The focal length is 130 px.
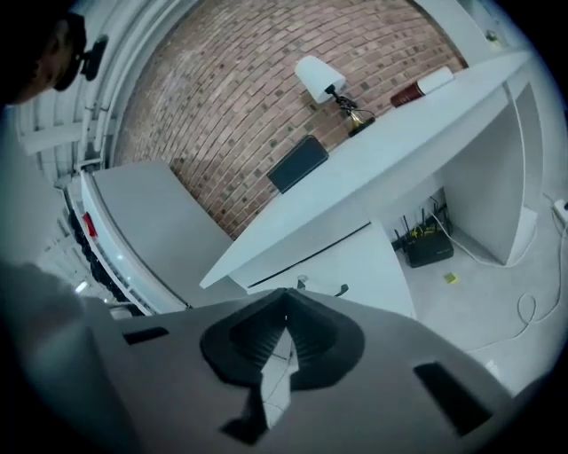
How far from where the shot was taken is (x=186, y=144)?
2.269ft

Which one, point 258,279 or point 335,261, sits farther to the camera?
point 258,279

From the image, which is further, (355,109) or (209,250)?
(209,250)

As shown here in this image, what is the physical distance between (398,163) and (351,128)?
57.8 centimetres

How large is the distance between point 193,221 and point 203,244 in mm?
156

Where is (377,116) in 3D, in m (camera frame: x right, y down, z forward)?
(0.445, -0.522, 0.462)

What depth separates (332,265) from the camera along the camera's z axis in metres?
0.23

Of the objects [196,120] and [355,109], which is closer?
[355,109]

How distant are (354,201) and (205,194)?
94.3 cm

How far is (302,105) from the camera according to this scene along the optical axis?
0.52 metres

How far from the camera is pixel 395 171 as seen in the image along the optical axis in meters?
0.14

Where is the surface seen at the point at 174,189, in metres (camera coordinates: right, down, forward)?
(-0.687, -0.223, 0.683)

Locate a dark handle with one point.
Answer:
[343, 291]

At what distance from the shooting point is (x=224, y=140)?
2.157 feet

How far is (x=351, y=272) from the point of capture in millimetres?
226

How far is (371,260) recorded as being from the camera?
0.21 m

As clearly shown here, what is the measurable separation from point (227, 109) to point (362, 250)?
0.90 meters

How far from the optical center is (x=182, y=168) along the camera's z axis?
775mm
